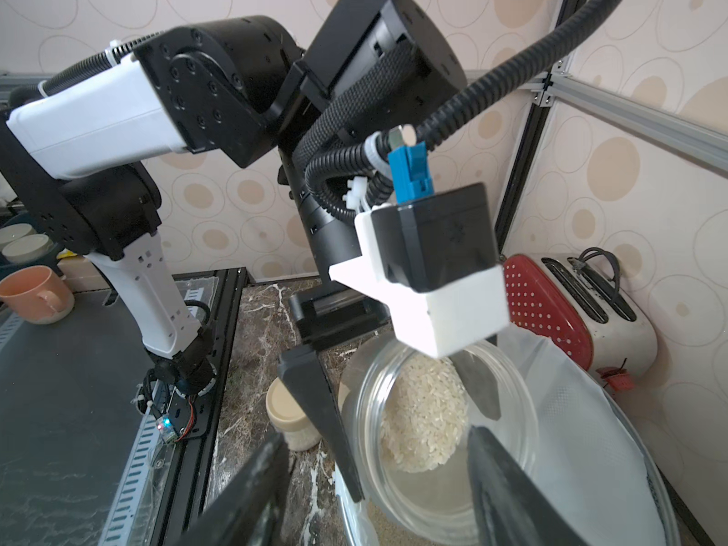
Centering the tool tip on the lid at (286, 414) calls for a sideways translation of 5.3 inches left.
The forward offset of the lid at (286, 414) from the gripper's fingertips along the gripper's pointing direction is 9.7 inches.
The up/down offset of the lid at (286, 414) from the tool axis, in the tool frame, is 11.1 inches down.
